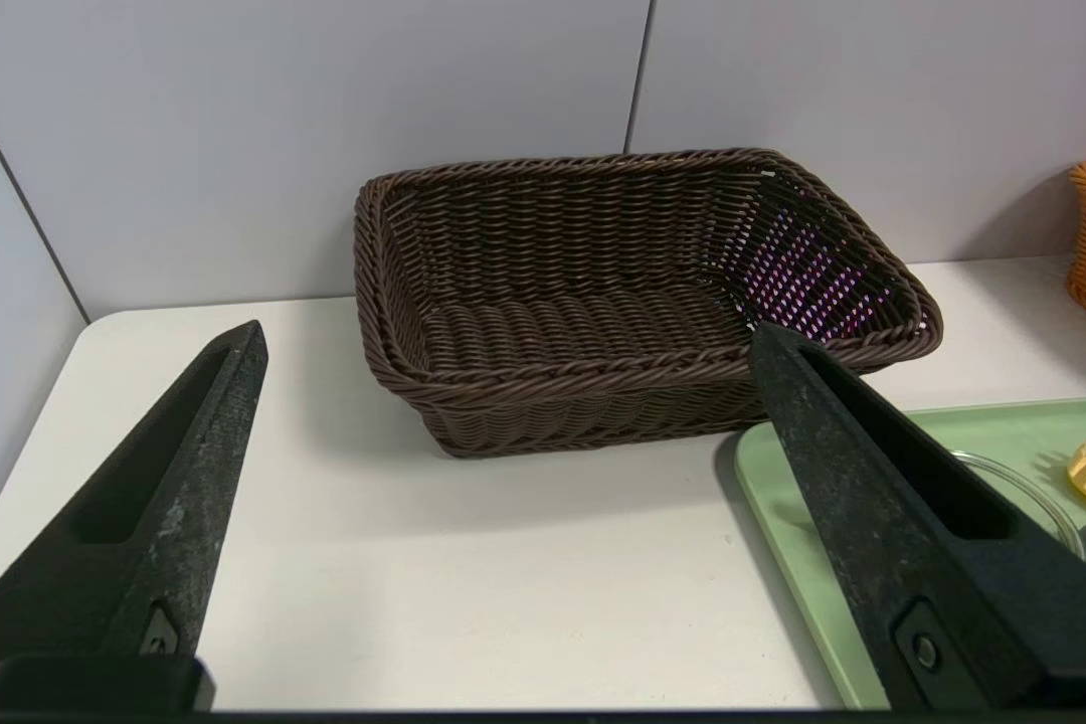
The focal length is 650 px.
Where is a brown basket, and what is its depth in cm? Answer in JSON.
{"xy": [617, 301], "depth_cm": 47.9}
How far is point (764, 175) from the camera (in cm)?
43.9
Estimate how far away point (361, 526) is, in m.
0.360
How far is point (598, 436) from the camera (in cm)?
38.1
